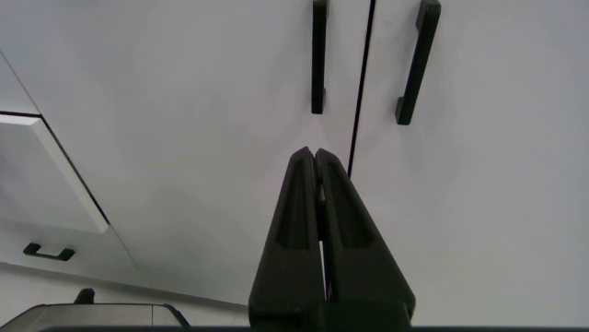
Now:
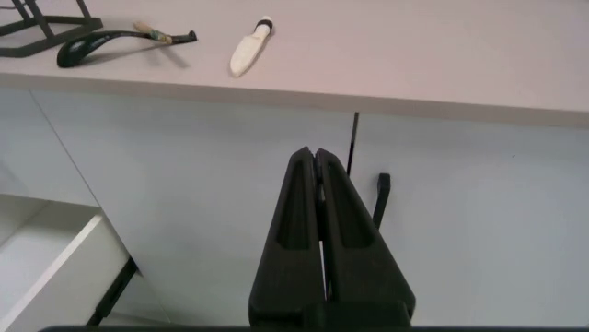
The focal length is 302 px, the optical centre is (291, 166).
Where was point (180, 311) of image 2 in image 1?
[160, 272]
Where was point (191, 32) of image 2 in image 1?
out of view
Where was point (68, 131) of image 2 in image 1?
out of view
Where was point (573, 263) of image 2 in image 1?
out of view
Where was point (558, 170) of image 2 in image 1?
out of view
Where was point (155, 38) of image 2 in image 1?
out of view
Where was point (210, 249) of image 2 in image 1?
[186, 175]
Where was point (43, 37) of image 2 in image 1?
out of view
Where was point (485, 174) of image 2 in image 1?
out of view
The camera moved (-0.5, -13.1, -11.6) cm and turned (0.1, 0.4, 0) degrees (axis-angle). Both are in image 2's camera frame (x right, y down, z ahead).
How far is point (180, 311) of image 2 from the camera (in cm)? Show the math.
In image 1: (160, 272)
Lens distortion: small
Without the rotation = (160, 272) rotated by (-0.1, -0.4, 0) degrees = (157, 273)
Parallax in y = 273 - 311 = -38 px
Pixels from centre = 273 - 166 = 107 px
Depth = (focal length × move down - pixels from centre × move ahead) / parallax = (302 × (-13.1) - 107 × (-11.6)) / (-38) = (-3956.2 - (-1241.2)) / (-38) = -2715 / (-38) = 71.4 cm
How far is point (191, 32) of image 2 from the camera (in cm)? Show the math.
In image 1: out of view, so can't triangulate
Depth by eye ≈ 40.9 cm
